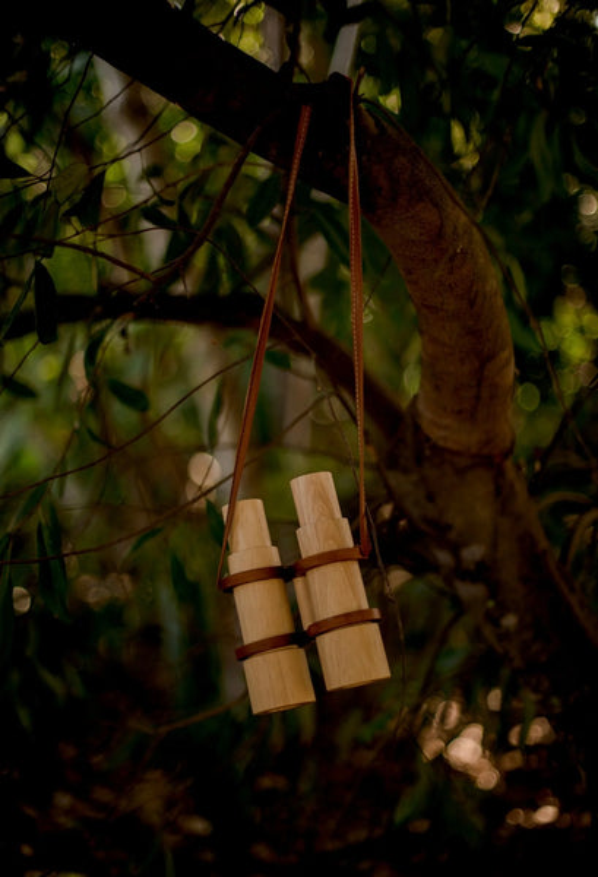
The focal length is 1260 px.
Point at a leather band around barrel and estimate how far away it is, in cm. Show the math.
Position in the image: (342, 621)
Edges: (306, 632), (379, 611)
Size in the image = √((379 - 306)² + (632 - 611)²) = 76 px
True size ≈ 4.4 cm
Distance from the camera = focal length · true size / size in the image = 1260 · 4.4 / 76 = 72.9 cm
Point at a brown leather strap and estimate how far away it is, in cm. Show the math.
Position in the image: (269, 312)
Edges: (221, 575), (353, 88)
Size in the image = √((353 - 221)² + (575 - 88)²) = 505 px
True size ≈ 29.4 cm
Distance from the camera = focal length · true size / size in the image = 1260 · 29.4 / 505 = 73.4 cm
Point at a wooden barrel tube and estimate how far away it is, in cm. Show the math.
Position in the image: (263, 616)
Edges: (241, 500), (282, 709)
Size in the image = √((282 - 241)² + (709 - 500)²) = 213 px
True size ≈ 12.5 cm
Distance from the camera = focal length · true size / size in the image = 1260 · 12.5 / 213 = 73.9 cm
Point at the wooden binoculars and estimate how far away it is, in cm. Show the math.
Position in the image: (315, 601)
Edges: (291, 481), (312, 700)
Size in the image = √((312 - 291)² + (700 - 481)²) = 220 px
True size ≈ 12.9 cm
Distance from the camera = focal length · true size / size in the image = 1260 · 12.9 / 220 = 73.9 cm
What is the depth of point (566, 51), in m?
0.93
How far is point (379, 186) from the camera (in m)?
0.83
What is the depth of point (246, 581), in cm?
73.8
